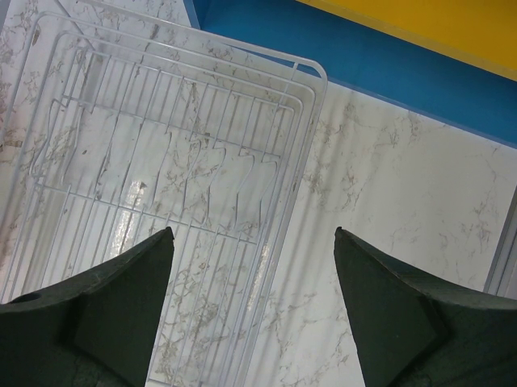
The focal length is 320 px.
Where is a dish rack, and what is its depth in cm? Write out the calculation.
Location: (155, 133)
Opposite edges: (17, 164), (282, 237)
Size in the image = √((282 - 17)² + (237 - 164)²) = 275 px
True size ≈ 34.7 cm
Distance from the camera = focal length × true size / size in the image = 320 × 34.7 / 275 = 40.4 cm
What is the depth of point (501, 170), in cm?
41.1
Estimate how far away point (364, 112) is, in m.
0.41
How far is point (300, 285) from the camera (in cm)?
40.1
